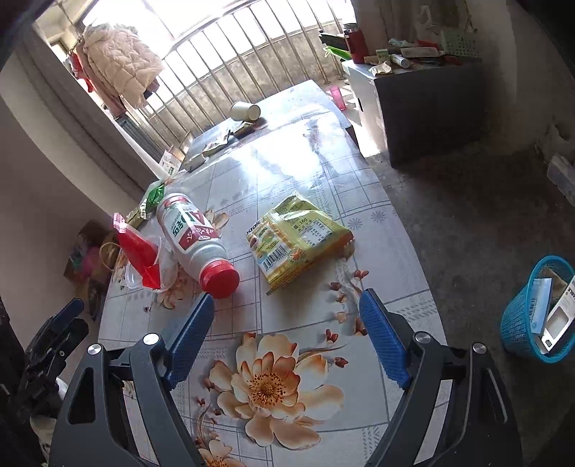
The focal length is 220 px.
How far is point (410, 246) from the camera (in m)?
0.178
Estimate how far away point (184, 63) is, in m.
1.387
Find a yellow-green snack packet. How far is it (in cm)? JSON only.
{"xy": [297, 239], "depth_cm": 20.9}
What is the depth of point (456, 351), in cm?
6.1
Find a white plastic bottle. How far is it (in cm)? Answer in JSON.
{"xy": [192, 240], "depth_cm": 22.8}
